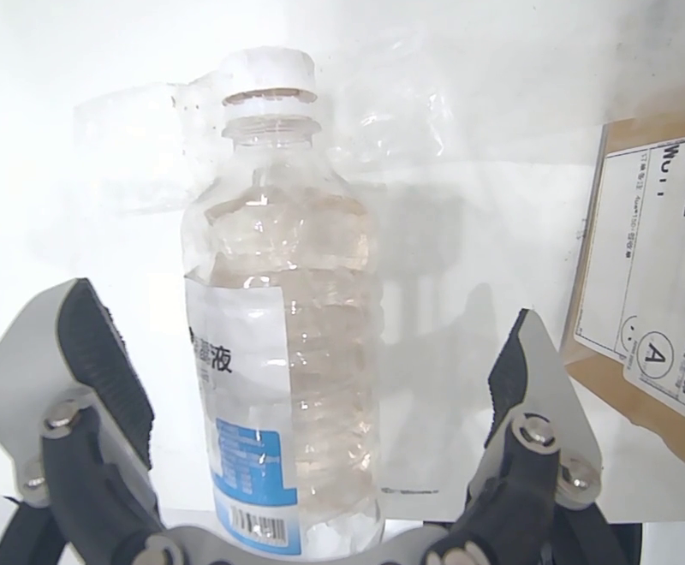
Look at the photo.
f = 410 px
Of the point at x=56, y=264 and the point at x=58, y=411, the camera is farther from the point at x=56, y=264.
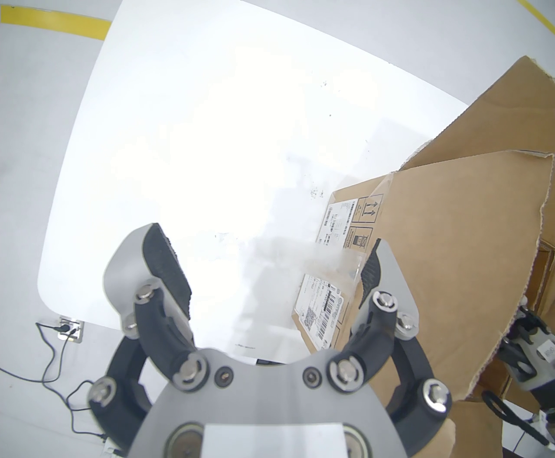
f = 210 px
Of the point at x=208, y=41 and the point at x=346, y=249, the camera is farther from the point at x=208, y=41.
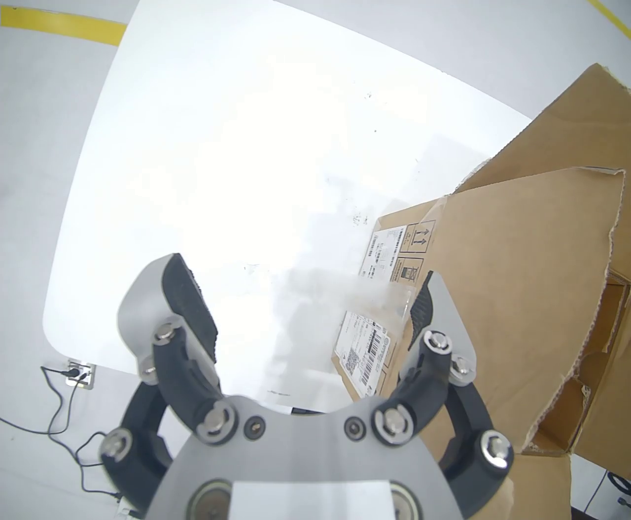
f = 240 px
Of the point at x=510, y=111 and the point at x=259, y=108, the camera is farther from the point at x=510, y=111.
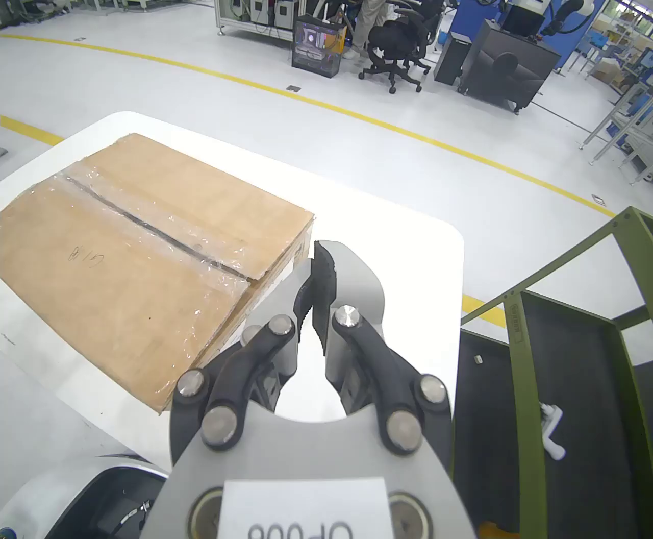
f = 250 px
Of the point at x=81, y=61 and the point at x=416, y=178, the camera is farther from the point at x=81, y=61.
